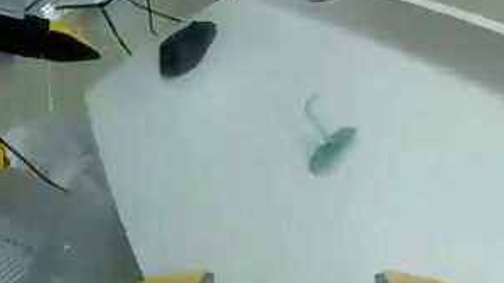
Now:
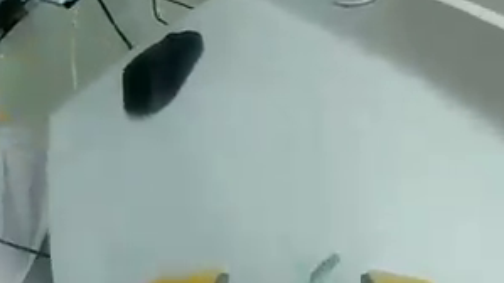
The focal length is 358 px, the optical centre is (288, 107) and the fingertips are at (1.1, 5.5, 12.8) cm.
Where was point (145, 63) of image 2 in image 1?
[174, 41]
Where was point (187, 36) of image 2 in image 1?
[204, 24]
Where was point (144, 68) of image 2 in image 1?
[173, 44]
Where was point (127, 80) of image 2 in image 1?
[162, 51]
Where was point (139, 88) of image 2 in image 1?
[170, 59]
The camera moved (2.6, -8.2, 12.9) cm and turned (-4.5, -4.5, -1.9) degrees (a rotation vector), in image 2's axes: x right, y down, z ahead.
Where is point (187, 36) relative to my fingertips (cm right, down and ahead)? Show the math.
In image 1: (204, 24)
Lens distortion: small
With the camera's turn undone = (204, 24) rotated by (4.5, 4.5, 1.9) degrees = (235, -7)
Disparity in x = 235 - 187 = 48 px
Pixels from centre = 235 - 288 = -53 px
Depth = (focal length * move right - pixels from centre * move ahead) / disparity = (358 * 2.6 - (-53) * 12.9) / 48 = (930.8 - (-683.7)) / 48 = 1614.5 / 48 = 33.6 cm
Right of the camera ~ -9.9 cm
Down from the camera ~ -7.0 cm
Offset = (right, down, depth) - fingertips = (-9.9, -7.0, 33.6) - (1.1, 5.5, 12.8) = (-11.0, -12.5, 20.8) cm
Would the fingertips close on that exact spot? no
